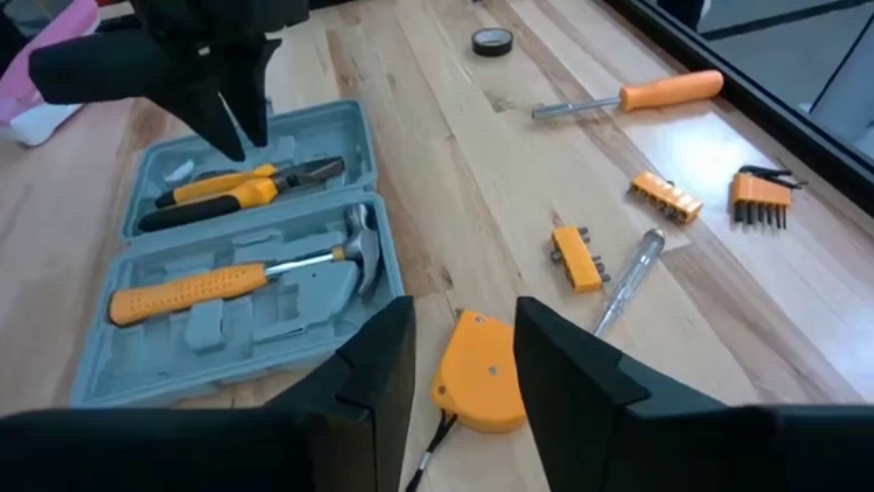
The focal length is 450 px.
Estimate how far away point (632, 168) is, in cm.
35.7
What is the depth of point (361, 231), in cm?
31.9
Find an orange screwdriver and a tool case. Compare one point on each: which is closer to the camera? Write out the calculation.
Orange screwdriver: at (697, 86), depth ≈ 38.9 cm
Tool case: at (161, 361), depth ≈ 28.4 cm
Comparison: 28.4 < 38.9
Closer to the camera: tool case
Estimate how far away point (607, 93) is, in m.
0.421
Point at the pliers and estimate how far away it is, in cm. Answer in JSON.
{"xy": [226, 193], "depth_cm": 35.0}
